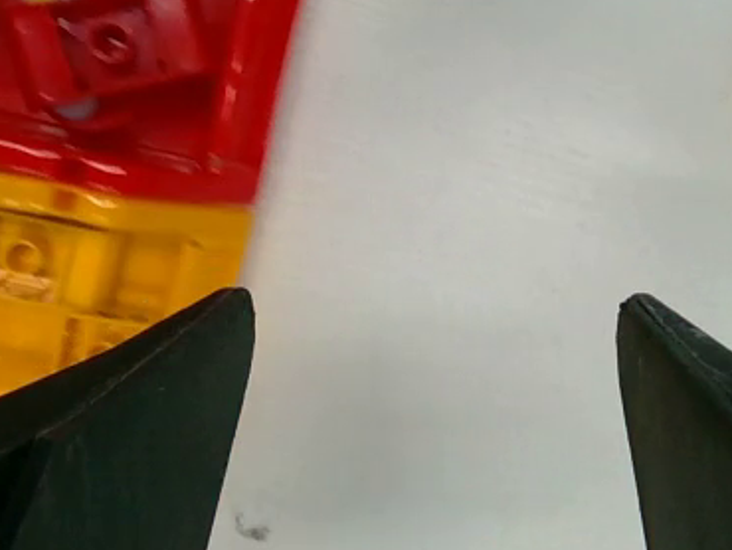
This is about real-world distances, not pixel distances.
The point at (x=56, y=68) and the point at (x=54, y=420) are 19 cm apart.
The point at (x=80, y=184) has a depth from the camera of 24 cm.
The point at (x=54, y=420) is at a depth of 9 cm.
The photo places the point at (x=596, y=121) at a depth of 34 cm.
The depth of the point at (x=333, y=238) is 33 cm.
